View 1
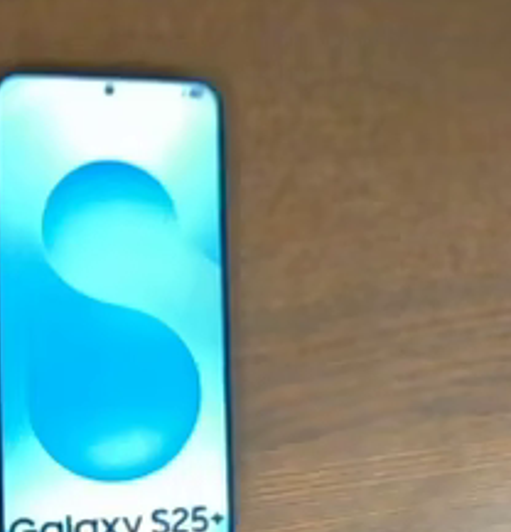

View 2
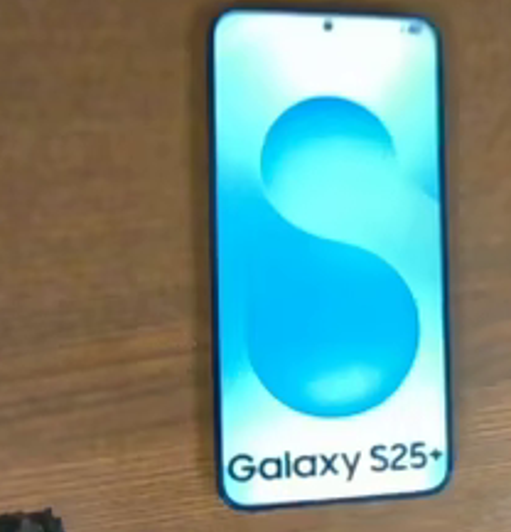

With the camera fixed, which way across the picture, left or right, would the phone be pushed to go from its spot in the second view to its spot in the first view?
Left.
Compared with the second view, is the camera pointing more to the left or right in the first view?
Right.
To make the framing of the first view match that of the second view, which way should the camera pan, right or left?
Left.
